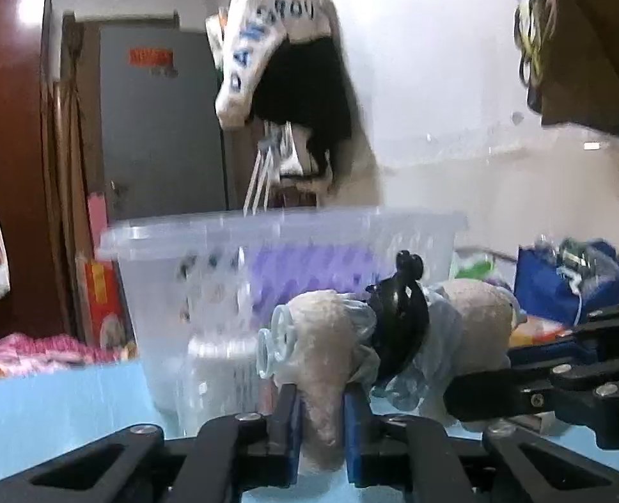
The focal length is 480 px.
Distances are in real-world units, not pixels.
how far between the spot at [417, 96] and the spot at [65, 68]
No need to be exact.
2.3 m

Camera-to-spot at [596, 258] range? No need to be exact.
0.8 m

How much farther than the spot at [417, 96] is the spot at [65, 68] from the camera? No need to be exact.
1.2 m

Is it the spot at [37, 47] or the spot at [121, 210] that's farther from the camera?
The spot at [121, 210]

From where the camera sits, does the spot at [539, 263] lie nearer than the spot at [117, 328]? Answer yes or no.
Yes

